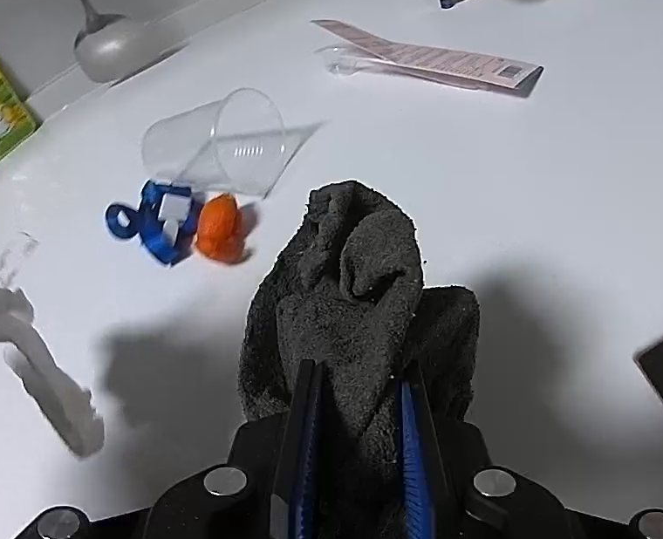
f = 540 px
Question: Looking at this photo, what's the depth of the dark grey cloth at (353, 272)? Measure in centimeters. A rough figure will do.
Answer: 13

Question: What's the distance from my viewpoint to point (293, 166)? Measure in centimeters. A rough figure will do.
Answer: 36

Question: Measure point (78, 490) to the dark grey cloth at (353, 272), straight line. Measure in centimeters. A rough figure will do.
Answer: 22

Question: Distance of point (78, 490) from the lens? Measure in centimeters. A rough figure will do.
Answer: 25

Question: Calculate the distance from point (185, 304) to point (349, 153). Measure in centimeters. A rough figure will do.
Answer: 15

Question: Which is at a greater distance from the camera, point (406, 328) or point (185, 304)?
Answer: point (185, 304)

